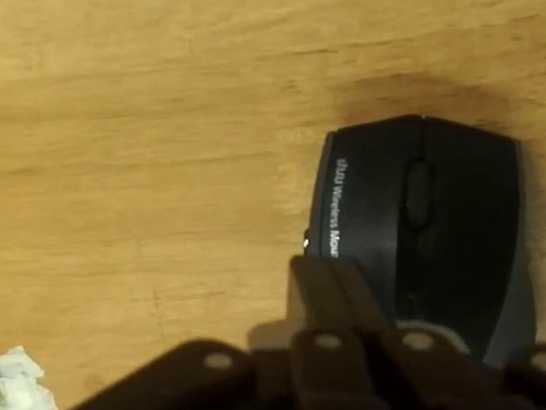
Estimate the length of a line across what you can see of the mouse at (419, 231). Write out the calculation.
Real span ≈ 6.6 cm
Endpoints: (311, 210), (530, 254)
Apparent span = √((530 - 311)² + (254 - 210)²) = 223 px
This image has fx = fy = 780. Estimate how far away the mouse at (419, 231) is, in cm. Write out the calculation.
Distance from the camera = focal length · real span / apparent span = 780 · 6.6 / 223 = 23.1 cm
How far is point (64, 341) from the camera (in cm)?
30.1
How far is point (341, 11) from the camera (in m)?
0.230
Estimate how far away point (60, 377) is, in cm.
30.8
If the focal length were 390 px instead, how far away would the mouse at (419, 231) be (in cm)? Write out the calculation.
Distance from the camera = focal length · real span / apparent span = 390 · 6.6 / 223 = 11.5 cm
